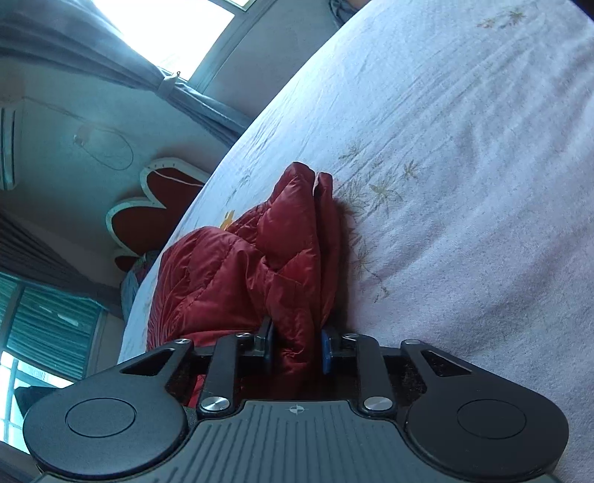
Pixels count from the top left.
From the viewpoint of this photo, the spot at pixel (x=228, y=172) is 511 millimeters away.
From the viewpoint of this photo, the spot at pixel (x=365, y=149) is 188 millimeters away.
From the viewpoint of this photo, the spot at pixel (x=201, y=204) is 603 millimeters away.
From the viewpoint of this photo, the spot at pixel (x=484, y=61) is 114 millimeters away.
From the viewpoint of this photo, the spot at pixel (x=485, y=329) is 82 millimeters away.
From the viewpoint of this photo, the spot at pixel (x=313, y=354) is 110 millimeters away.
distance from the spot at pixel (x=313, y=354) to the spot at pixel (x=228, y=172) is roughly 472 millimeters
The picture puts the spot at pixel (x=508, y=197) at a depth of 90 millimeters.
